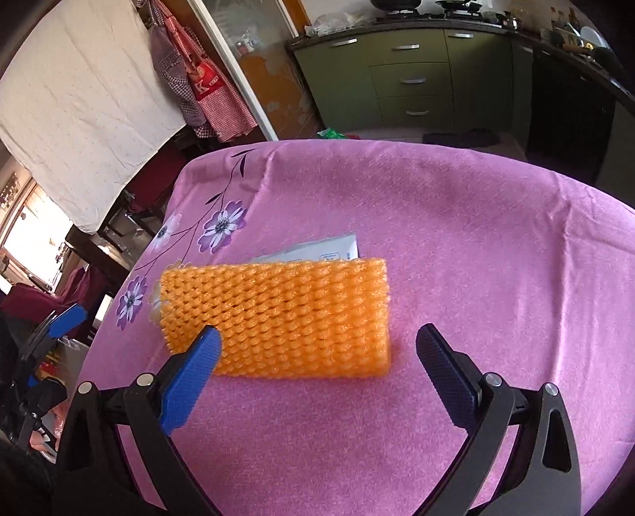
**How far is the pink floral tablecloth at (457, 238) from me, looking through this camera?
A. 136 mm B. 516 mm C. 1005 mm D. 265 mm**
A

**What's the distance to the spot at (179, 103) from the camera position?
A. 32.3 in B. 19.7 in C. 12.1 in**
A

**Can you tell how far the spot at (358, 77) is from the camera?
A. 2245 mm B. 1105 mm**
B

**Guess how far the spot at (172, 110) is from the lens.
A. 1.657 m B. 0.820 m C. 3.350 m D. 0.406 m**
B

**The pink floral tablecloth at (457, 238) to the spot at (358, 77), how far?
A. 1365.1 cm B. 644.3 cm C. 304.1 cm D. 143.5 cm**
D

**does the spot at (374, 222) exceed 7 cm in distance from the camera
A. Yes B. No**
A

